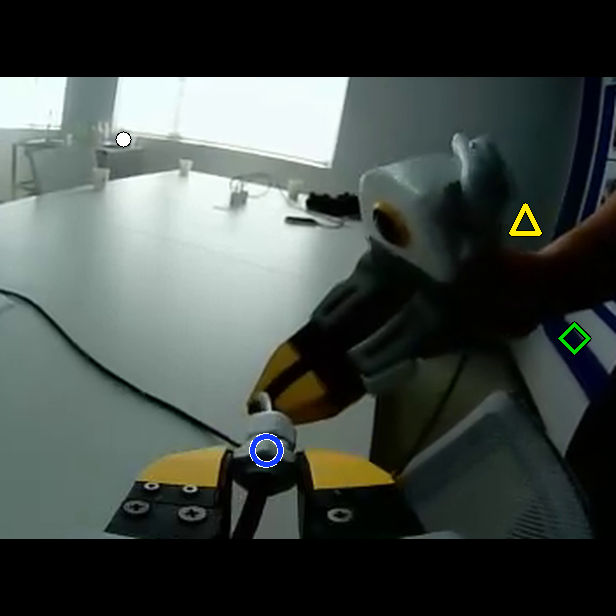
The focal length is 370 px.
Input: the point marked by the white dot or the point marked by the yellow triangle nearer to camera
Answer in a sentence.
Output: The point marked by the yellow triangle is closer to the camera.
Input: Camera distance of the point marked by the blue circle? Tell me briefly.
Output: About 0.11 m from the camera.
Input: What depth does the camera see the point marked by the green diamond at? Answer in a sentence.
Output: I'd say 1.60 m.
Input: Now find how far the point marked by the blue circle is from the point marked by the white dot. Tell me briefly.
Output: 3.18 m or so.
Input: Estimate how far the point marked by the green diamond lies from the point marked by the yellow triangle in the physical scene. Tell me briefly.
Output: Close to 0.85 m.
